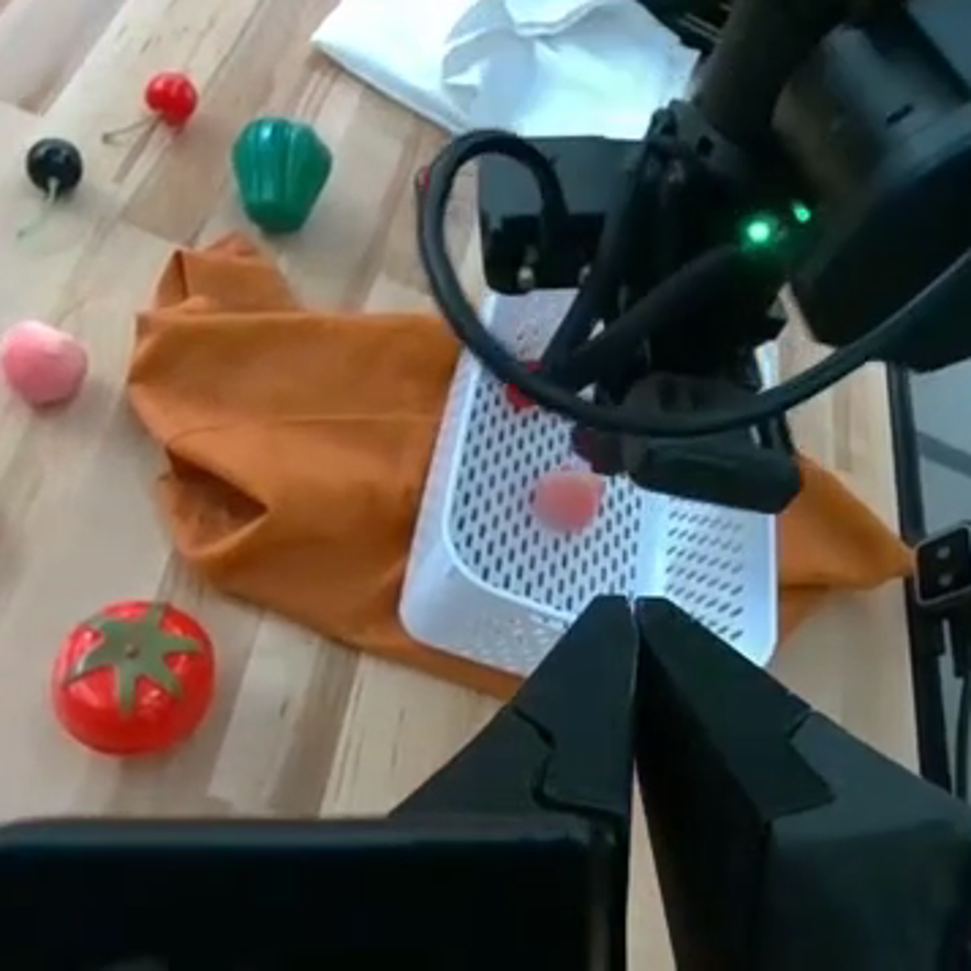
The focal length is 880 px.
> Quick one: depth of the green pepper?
44.2 centimeters.
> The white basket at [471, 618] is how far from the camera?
Depth: 34.3 centimeters.
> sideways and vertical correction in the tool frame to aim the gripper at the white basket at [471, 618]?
The gripper should go 4.7 centimeters left and 10.9 centimeters down.
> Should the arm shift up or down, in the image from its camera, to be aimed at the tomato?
Down in the wrist-cam view.
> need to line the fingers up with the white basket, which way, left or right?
Easy: left.
